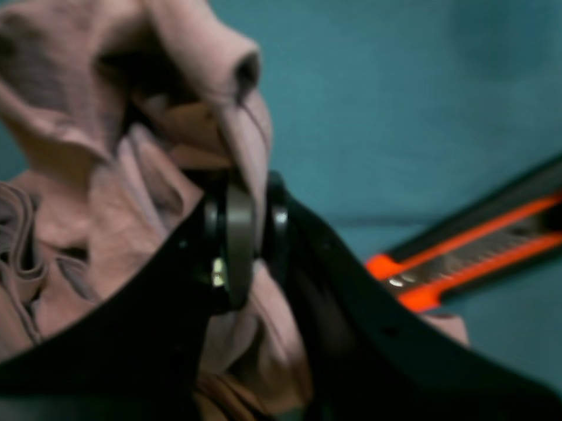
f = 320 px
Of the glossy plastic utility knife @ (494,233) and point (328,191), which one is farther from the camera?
point (328,191)
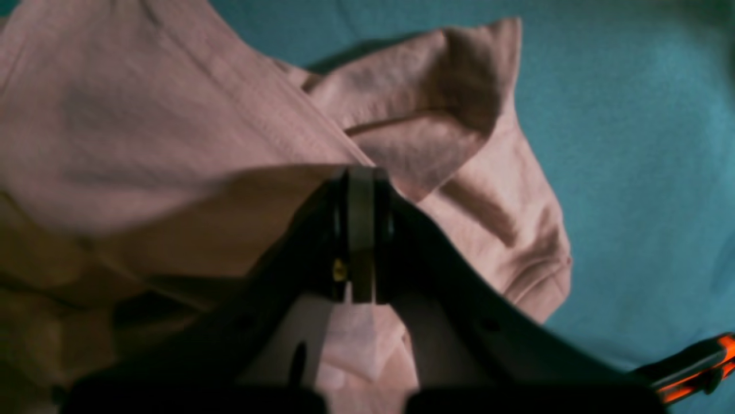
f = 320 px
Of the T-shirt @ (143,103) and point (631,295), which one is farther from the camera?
point (631,295)
